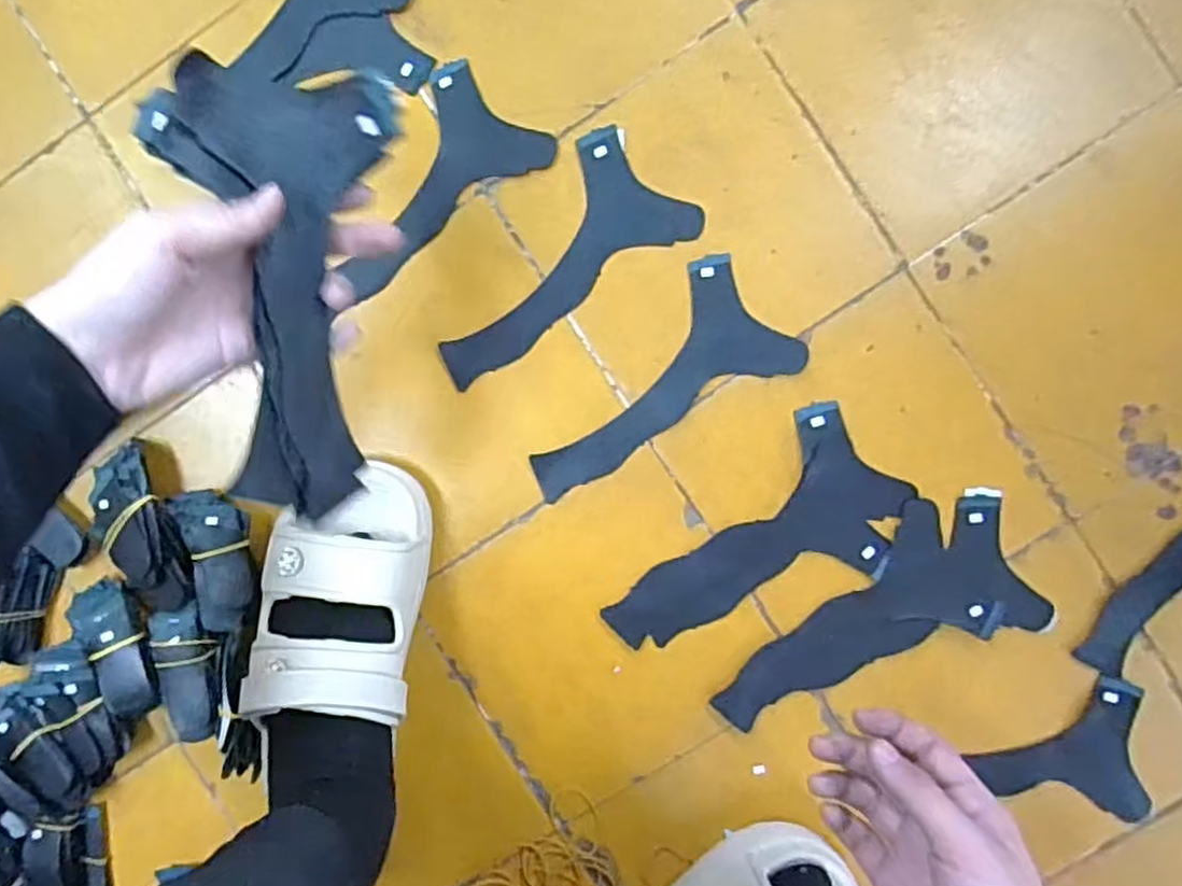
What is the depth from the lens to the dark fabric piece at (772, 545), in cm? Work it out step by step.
Edge pixels: (840, 411), (618, 637)
True span across the view ~ 21.6 cm
Span in the image = sqrt((840 - 618)**2 + (637 - 411)**2) = 317 px
Focal length ~ 750 px
Depth = focal length * true span / span in the image = 750 * 21.6 / 317 = 51.1 cm
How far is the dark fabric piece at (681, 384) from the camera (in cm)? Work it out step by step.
Edge pixels: (538, 484), (804, 343)
True span across the view ~ 20.5 cm
Span in the image = sqrt((804 - 538)**2 + (484 - 343)**2) = 301 px
Depth = focal length * true span / span in the image = 750 * 20.5 / 301 = 51.1 cm
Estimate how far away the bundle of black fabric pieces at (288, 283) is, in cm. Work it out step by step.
Edge pixels: (282, 85), (238, 498)
True span across the view ~ 19.2 cm
Span in the image = sqrt((282 - 238)**2 + (498 - 85)**2) = 415 px
Depth = focal length * true span / span in the image = 750 * 19.2 / 415 = 34.7 cm
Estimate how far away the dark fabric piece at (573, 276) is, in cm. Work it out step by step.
Edge pixels: (449, 375), (699, 206)
True span across the view ~ 20.7 cm
Span in the image = sqrt((699 - 449)**2 + (375 - 206)**2) = 302 px
Depth = focal length * true span / span in the image = 750 * 20.7 / 302 = 51.4 cm
